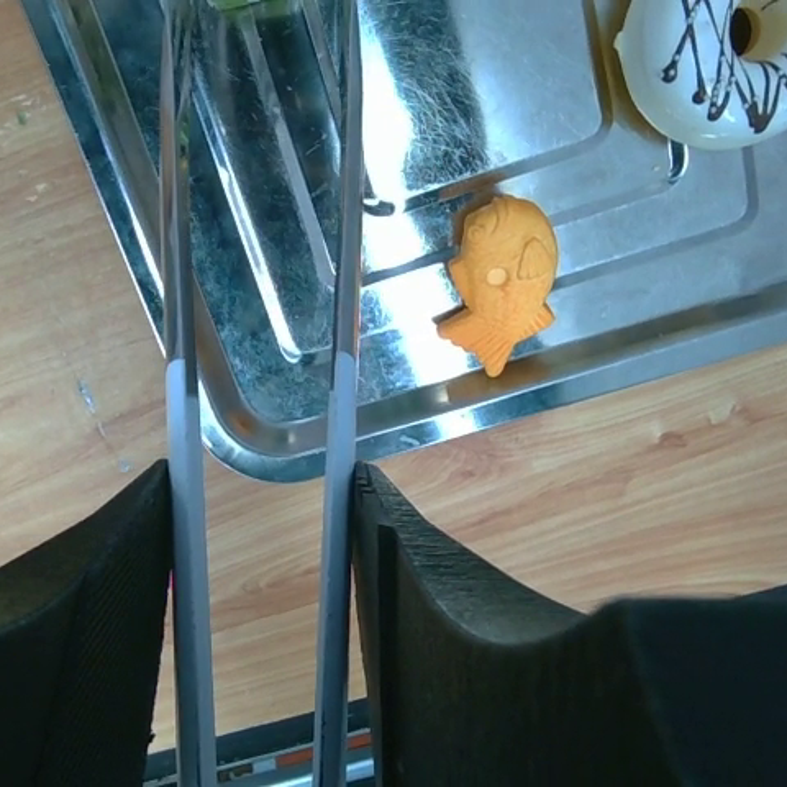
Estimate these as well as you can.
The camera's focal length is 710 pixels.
Suppose the image is rotated 180 degrees. Which of the white drizzled donut located at 746,43 or the orange fish pastry located at 500,279 would end up nearer the bottom edge? -> The white drizzled donut
If this picture were rotated 180 degrees, would the white drizzled donut located at 746,43 end up to the right or left of the orange fish pastry located at 500,279? -> Left
Judging by the camera image, is 'the gripper is not to the right of the white drizzled donut located at 746,43' true or false? -> True
Measured horizontally, which side edge of the photo is a shorter distance from the steel tray located at 623,369: right or left? -> Right
